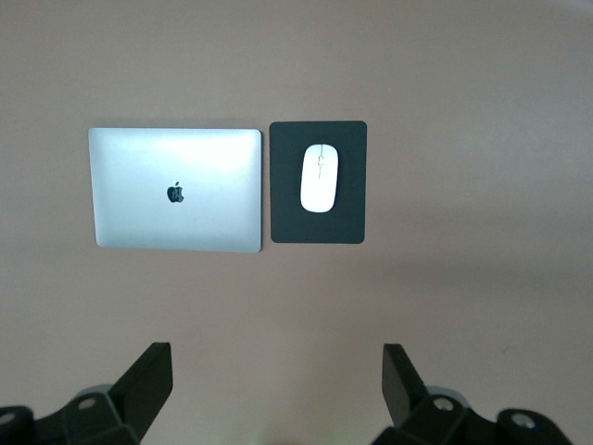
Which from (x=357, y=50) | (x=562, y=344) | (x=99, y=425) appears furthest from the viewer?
(x=562, y=344)

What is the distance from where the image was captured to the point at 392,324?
25.74 inches

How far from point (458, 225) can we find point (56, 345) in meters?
0.793

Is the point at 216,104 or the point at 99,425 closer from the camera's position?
the point at 99,425

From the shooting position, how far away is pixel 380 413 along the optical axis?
685 millimetres

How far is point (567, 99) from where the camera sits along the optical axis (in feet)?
1.882

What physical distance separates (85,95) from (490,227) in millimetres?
736

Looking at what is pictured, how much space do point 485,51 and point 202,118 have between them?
47.4 cm

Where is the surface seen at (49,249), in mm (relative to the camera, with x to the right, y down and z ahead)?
(-469, 44, 668)

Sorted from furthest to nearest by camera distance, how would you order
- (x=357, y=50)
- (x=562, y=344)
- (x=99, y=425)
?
(x=562, y=344) > (x=357, y=50) > (x=99, y=425)

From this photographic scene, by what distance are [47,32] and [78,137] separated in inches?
6.93

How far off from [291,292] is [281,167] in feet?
0.739

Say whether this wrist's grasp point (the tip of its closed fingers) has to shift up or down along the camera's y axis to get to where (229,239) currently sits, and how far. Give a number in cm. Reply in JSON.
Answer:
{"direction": "up", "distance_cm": 3.9}

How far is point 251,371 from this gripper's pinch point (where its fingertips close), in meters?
0.570

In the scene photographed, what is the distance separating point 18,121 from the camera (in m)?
0.631

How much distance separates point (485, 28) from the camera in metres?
0.564

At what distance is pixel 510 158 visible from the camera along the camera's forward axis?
0.594 metres

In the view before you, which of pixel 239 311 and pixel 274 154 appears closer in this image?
pixel 274 154

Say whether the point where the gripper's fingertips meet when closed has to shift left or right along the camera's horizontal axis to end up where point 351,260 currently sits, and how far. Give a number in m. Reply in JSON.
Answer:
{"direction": "right", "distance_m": 0.103}

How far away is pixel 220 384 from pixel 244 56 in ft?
1.969

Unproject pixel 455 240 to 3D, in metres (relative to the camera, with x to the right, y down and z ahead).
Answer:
(0.271, 0.024, 0.622)

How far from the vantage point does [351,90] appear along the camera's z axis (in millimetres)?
591

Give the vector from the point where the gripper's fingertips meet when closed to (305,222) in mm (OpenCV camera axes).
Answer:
(21, -68, 468)

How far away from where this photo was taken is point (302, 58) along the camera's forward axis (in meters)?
0.587

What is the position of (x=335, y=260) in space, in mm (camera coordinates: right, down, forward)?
(65, 60, 640)

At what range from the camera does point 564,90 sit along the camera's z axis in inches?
22.51

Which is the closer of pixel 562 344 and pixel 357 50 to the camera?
pixel 357 50
